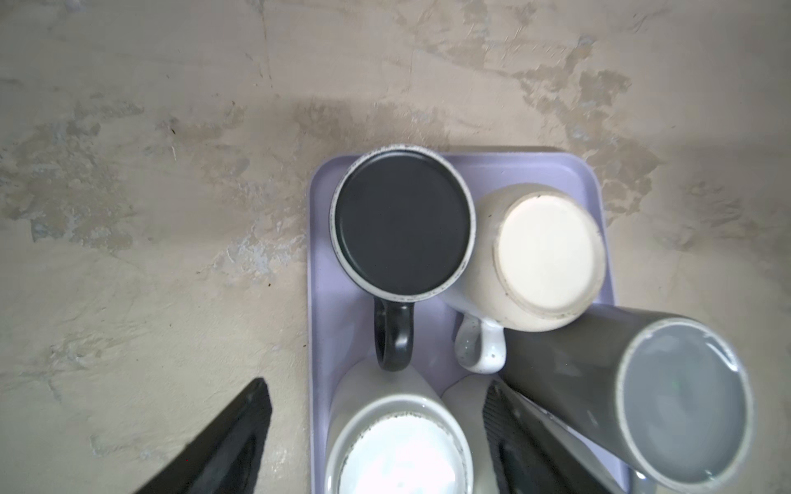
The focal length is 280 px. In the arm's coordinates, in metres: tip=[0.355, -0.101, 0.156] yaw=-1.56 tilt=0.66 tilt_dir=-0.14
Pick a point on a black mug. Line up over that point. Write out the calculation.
Black mug: at (402, 222)
Spot straight below the gripper: (358, 337)
Error right in the image ≈ 0.018 m
Error up in the image ≈ 0.067 m
Image right, in the arm's axes = (cos(yaw), sin(yaw)) = (cos(-1.56), sin(-1.56)) = (0.011, -1.000)
Image up, in the arm's axes = (-sin(yaw), cos(yaw)) = (1.000, 0.011)
Move = error right × image right + error up × image up = 0.018 × (0.011, -1.000) + 0.067 × (1.000, 0.011) = (0.067, -0.017) m
New position = tip + move = (0.355, -0.101) + (0.067, -0.017) = (0.422, -0.118) m
Length of the move = √(0.067² + (-0.017)²) = 0.069 m
Lined up before the move (within 0.02 m)? 0.069 ≥ 0.02, so no
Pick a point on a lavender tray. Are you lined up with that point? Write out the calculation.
Lavender tray: at (556, 171)
Spot straight below the gripper: (358, 337)
Error right in the image ≈ 0.190 m
Error up in the image ≈ 0.140 m
Image right, in the arm's axes = (cos(yaw), sin(yaw)) = (cos(-1.56), sin(-1.56)) = (0.011, -1.000)
Image up, in the arm's axes = (-sin(yaw), cos(yaw)) = (1.000, 0.011)
Move = error right × image right + error up × image up = 0.190 × (0.011, -1.000) + 0.140 × (1.000, 0.011) = (0.142, -0.188) m
New position = tip + move = (0.355, -0.101) + (0.142, -0.188) = (0.497, -0.289) m
Length of the move = √(0.142² + (-0.188)²) = 0.236 m
Lined up (within 0.02 m)? 0.236 ≥ 0.02, so no
